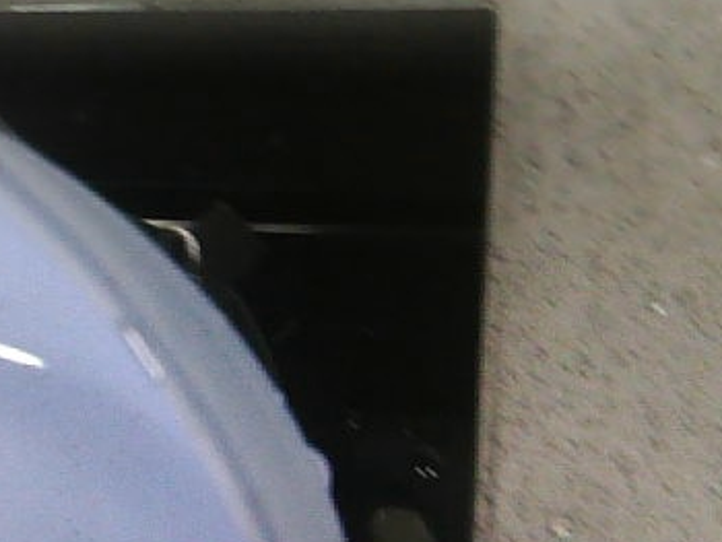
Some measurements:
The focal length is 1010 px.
- Work out how far point <38, 491> is from the camera's viewpoint. In mm, please. Answer in JSON.
- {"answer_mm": 156}
- What's the depth to point <551, 42>? In mm, please. Answer in JSON.
- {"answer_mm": 366}
- Give the depth of point <77, 466> relative to the camera. In mm, please. Answer in JSON.
- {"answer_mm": 154}
- Let me know the depth of point <551, 27>. In mm, please. Answer in JSON.
- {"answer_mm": 367}
